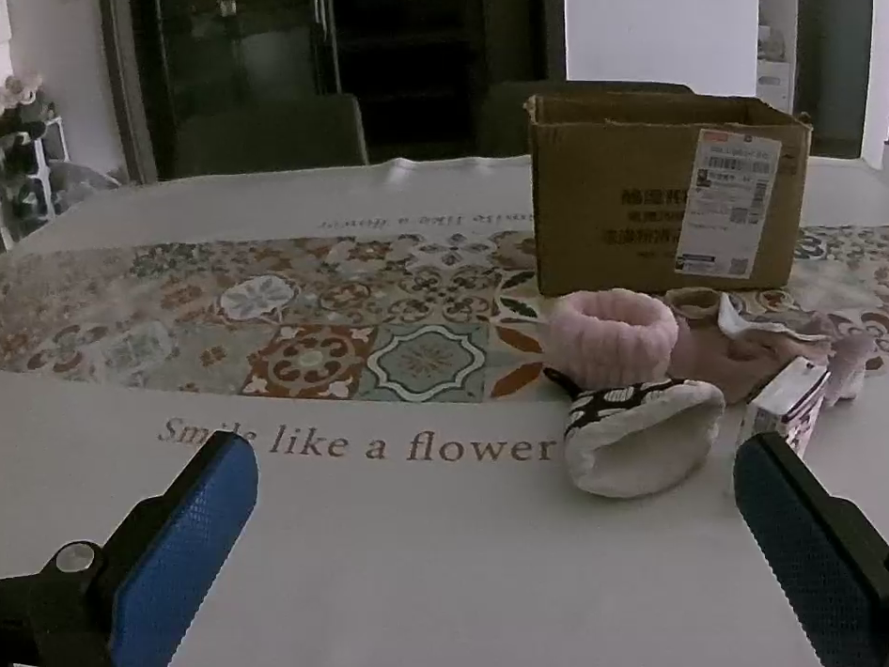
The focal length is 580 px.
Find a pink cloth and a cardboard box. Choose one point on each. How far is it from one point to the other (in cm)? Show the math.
Pink cloth: pixel (608, 339), depth ≈ 35.6 cm
Cardboard box: pixel (645, 182), depth ≈ 44.6 cm
Offset in the image plane ≈ 12.3 cm
Depth offset = 44.6 − 35.6 = 9.0 cm
Total distance = √(offset in the image plane² + depth offset²) = √(12.3² + 9.0²) = 15.2 cm
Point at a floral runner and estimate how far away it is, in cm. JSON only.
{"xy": [395, 317], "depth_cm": 48.6}
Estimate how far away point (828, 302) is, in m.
0.465
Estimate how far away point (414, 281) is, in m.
0.544
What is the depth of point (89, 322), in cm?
49.7
